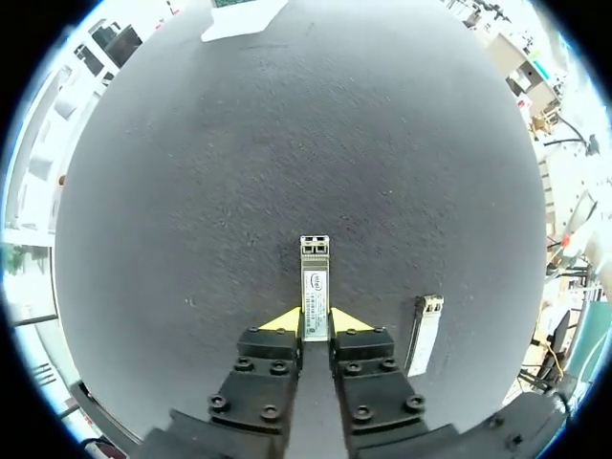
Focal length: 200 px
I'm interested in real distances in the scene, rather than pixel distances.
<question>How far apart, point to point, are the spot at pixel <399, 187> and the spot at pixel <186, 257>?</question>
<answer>about 0.135 m</answer>
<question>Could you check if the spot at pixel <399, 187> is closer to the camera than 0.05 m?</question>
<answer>no</answer>
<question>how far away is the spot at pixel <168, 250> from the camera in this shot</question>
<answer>about 0.102 m</answer>
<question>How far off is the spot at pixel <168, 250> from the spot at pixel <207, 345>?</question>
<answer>about 0.064 m</answer>
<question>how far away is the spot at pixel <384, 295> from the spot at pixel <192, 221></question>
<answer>about 0.120 m</answer>
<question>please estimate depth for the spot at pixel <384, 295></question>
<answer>about 0.105 m</answer>
